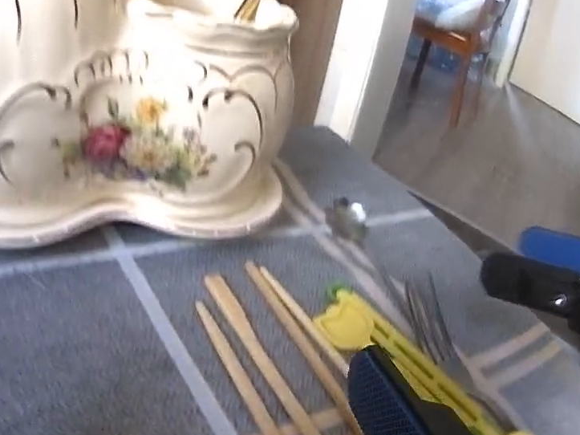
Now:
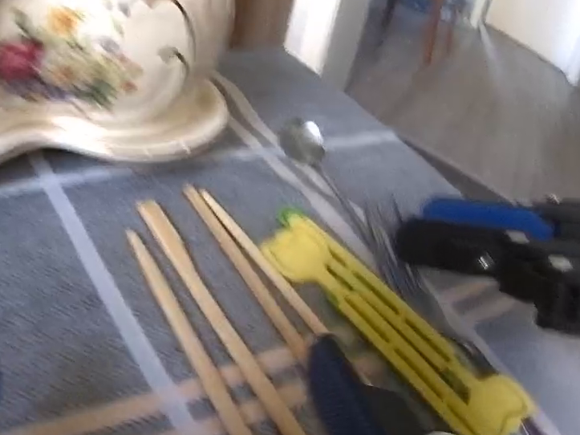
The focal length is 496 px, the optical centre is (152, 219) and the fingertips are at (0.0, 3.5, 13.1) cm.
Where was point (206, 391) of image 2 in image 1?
out of view
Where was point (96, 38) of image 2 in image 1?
[179, 128]
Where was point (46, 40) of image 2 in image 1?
[133, 127]
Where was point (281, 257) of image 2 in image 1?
[331, 328]
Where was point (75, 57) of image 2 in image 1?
[157, 143]
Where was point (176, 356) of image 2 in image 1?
[242, 415]
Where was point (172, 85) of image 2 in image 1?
[241, 171]
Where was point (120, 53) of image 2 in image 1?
[199, 142]
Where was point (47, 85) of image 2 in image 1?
[129, 166]
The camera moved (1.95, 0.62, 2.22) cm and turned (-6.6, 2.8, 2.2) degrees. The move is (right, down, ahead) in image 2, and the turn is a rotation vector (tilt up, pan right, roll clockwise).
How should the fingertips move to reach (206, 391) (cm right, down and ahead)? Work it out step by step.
In image 1: out of view, so can't triangulate
Depth by eye ≈ 15.4 cm
Right of the camera ≈ 1.8 cm
Down from the camera ≈ 5.6 cm
Offset = (right, down, depth) - fingertips = (1.8, 5.6, 15.4) - (0.0, 3.5, 13.1) = (1.8, 2.1, 2.3) cm
Is that point where the fingertips would close? no
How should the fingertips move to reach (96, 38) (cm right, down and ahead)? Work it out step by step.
In image 1: (179, 128)
Lens distortion: small
Without the rotation = (179, 128) rotated by (6.6, -2.8, -2.2) degrees = (150, 67)
Shift in x = 150 - 96 = 54 px
Pixels from centre = 150 - 152 = -2 px
Depth = (focal length · move right - pixels from centre · move ahead) / shift = (496 · 1.95 - (-2) · 2.22) / 54 = (967.2 - (-4.44)) / 54 = 971.64 / 54 = 18.0 cm
Right of the camera ≈ -2.1 cm
Down from the camera ≈ -7.0 cm
Offset = (right, down, depth) - fingertips = (-2.1, -7.0, 18.0) - (0.0, 3.5, 13.1) = (-2.1, -10.5, 4.9) cm
Is that point where the fingertips would close? no
